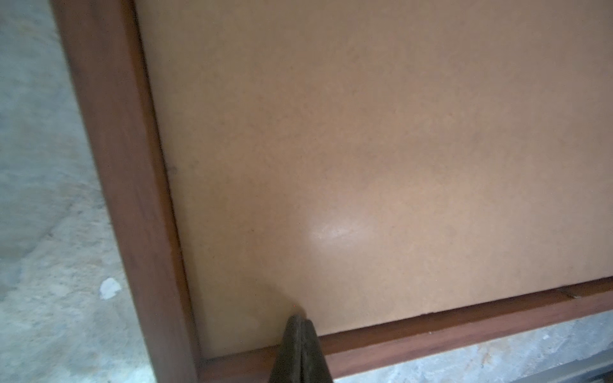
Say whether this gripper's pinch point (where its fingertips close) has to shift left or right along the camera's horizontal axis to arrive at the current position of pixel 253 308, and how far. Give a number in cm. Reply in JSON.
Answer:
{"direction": "left", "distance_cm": 1.8}

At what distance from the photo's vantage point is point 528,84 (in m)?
0.09

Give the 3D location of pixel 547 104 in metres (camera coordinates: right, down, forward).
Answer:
(0.108, -0.039, 0.093)

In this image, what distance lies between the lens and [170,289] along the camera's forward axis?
74 mm

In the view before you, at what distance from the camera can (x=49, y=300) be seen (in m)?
0.08

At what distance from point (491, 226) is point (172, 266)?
0.462 ft

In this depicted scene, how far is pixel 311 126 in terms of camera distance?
7.7cm

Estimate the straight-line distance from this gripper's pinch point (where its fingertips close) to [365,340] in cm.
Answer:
3.5

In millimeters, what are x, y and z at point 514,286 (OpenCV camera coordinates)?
(122, 45, 120)

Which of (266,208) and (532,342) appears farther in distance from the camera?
(532,342)

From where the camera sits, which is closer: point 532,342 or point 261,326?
point 261,326

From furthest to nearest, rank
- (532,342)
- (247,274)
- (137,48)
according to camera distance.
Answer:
(532,342) > (247,274) > (137,48)

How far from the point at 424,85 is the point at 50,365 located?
181mm

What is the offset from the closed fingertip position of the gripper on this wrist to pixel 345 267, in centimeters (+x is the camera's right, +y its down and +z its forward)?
(2.2, -2.3, 0.0)

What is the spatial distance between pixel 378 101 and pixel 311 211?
0.150ft

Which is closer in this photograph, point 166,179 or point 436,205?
point 166,179

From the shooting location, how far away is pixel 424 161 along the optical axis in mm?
88

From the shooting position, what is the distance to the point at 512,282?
0.389 ft

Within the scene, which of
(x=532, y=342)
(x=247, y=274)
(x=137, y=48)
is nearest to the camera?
(x=137, y=48)

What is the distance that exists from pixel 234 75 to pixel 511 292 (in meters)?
0.17

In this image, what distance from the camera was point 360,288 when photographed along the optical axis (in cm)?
9.9

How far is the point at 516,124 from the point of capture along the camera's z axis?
0.09m

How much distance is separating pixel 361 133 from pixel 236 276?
71 millimetres

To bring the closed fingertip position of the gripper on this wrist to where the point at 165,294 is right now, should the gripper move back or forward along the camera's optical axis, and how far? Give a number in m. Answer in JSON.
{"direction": "back", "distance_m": 0.020}

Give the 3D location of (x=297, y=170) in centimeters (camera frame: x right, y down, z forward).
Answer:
(0.0, -1.0, 7.9)

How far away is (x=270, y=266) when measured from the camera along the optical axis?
8.7 cm

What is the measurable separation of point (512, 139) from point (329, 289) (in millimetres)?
101
